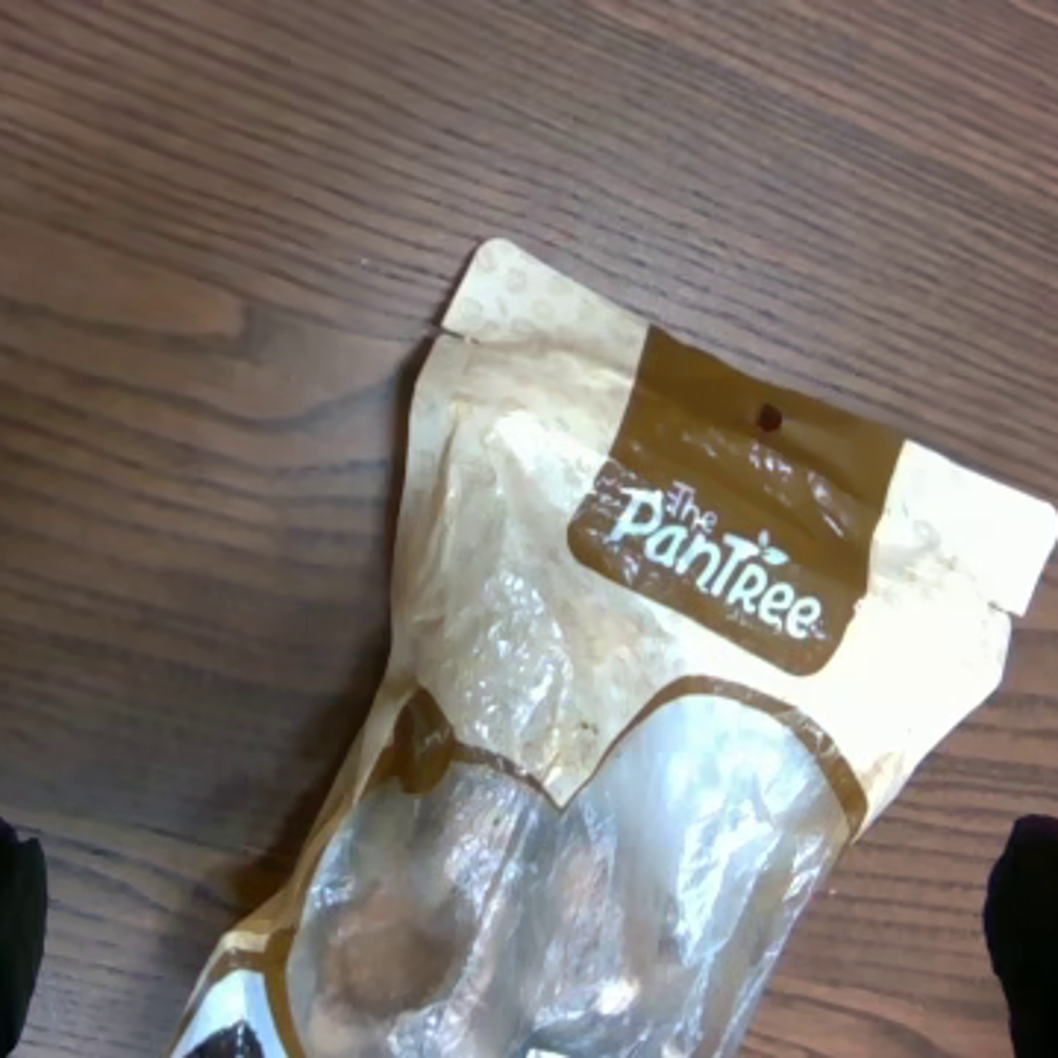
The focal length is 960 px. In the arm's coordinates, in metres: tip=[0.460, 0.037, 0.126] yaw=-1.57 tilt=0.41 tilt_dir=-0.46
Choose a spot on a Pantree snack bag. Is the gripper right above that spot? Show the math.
Pantree snack bag: pixel (709, 577)
Spot straight below the gripper: (370, 626)
Error right in the picture ≈ 0.072 m
Error up in the picture ≈ 0.013 m
Picture right, in the arm's axes = (cos(yaw), sin(yaw)) = (cos(-1.57), sin(-1.57)) = (0.001, -1.000)
Picture up, in the arm's axes = (-sin(yaw), cos(yaw)) = (1.000, 0.001)
Move = error right * picture right + error up * picture up = 0.072 * (0.001, -1.000) + 0.013 * (1.000, 0.001) = (0.013, -0.072) m
Target = tip + move = (0.460, 0.037) + (0.013, -0.072) = (0.473, -0.035) m
Length of the move = sqrt(0.013^2 + (-0.072)^2) = 0.073 m
Lined up (within 0.02 m)? 0.073 >= 0.02, so no
